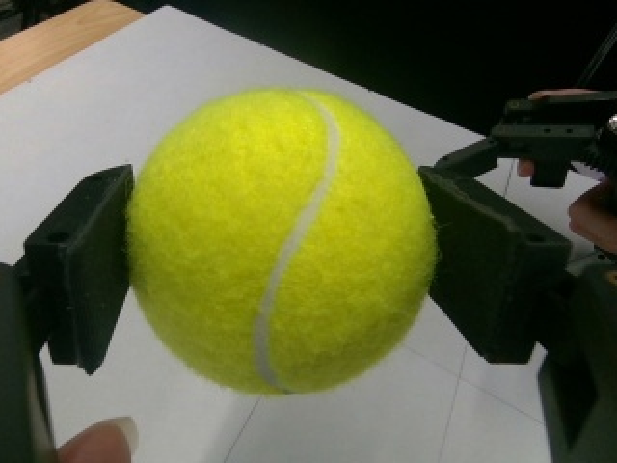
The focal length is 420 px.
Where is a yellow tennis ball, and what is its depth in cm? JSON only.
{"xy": [282, 245], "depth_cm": 7.8}
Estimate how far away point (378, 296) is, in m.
0.08
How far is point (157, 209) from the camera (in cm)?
8.8
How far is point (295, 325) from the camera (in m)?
0.08
